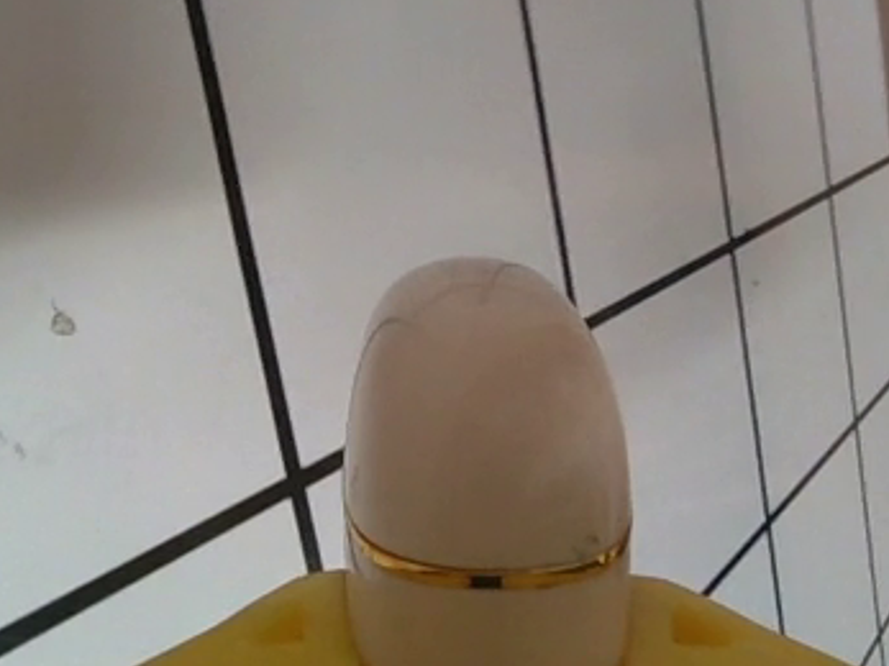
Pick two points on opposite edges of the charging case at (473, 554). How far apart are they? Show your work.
Real size: about 2.0 cm
Endpoints: (349, 554), (628, 554)
Size in the image = 628 - 349 = 279 px
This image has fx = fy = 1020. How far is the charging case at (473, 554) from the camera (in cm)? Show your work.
Distance from the camera = focal length * real size / size in the image = 1020 * 2.0 / 279 = 7.3 cm
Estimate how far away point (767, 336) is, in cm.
36.0
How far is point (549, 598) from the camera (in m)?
0.069
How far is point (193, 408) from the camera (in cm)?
17.1
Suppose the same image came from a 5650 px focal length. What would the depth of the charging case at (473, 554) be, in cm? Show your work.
Distance from the camera = focal length * real size / size in the image = 5650 * 2.0 / 279 = 40.5 cm
